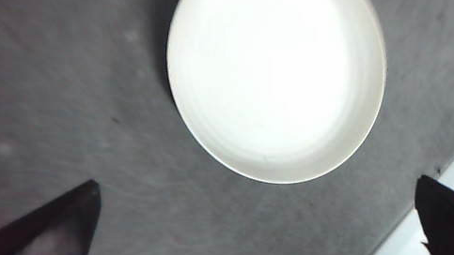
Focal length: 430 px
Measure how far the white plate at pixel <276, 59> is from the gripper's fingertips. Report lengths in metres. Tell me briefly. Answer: I estimate 0.270 m.
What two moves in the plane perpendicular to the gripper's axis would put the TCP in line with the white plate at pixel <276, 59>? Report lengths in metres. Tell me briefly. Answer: Move 0.014 m right and 0.041 m down.
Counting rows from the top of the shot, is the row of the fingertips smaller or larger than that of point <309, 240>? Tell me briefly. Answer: The row number is smaller for the fingertips.
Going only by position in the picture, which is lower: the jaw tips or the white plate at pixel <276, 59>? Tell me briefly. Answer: In the picture, the jaw tips appear lower than the white plate at pixel <276, 59>.
